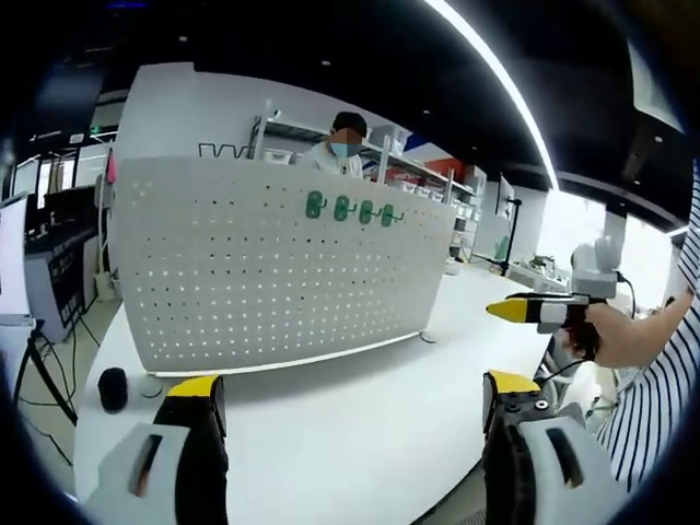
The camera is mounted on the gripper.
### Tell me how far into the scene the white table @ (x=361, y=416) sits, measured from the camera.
Close to 13.4 in.

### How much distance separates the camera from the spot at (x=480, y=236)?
Maybe 190.2 in.

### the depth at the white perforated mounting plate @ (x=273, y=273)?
14.1 in, roughly.

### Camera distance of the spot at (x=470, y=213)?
It's roughly 162.2 in from the lens.

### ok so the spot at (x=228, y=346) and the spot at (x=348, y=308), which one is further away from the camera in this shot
The spot at (x=348, y=308) is farther.

